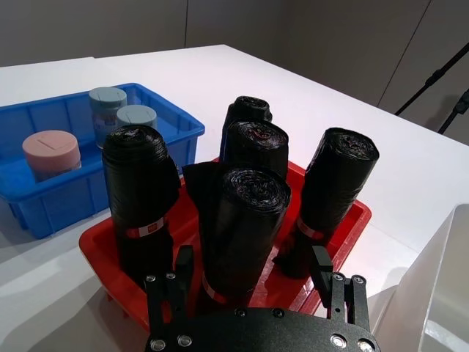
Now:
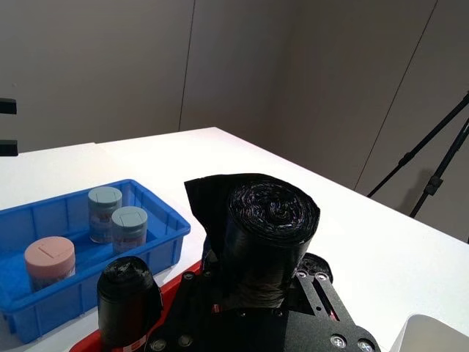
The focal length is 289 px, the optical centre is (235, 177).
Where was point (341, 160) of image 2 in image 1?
[357, 88]
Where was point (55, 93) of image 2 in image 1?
[44, 12]
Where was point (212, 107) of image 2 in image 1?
[218, 31]
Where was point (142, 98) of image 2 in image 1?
[141, 20]
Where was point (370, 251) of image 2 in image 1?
[396, 163]
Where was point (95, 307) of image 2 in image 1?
[108, 208]
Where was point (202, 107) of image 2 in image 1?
[208, 31]
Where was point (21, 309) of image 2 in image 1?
[26, 197]
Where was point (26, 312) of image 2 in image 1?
[33, 204]
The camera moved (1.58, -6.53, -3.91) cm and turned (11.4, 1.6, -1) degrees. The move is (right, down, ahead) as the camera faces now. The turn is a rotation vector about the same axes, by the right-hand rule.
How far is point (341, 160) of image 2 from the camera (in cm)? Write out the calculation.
Match in image 1: (357, 88)
Lens distortion: small
Without the rotation = (357, 88) rotated by (-11.4, -1.6, 1) degrees = (344, 151)
Disparity in y = 151 - 160 = -9 px, too small to triangulate
Depth ≈ 210.0 cm
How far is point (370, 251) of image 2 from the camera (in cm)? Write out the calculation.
Match in image 1: (396, 163)
Lens distortion: small
Without the rotation = (396, 163) rotated by (-11.4, -1.6, 1) degrees = (387, 223)
Disparity in y = 223 - 251 = -28 px
Pixels from centre = 223 - 177 = 46 px
Depth = (focal length × move down - pixels from centre × move ahead) / disparity = (289 × (-6.53) - 46 × (-3.91)) / (-28) = (-1887.17 - (-179.86)) / (-28) = -1707.31 / (-28) = 61.0 cm
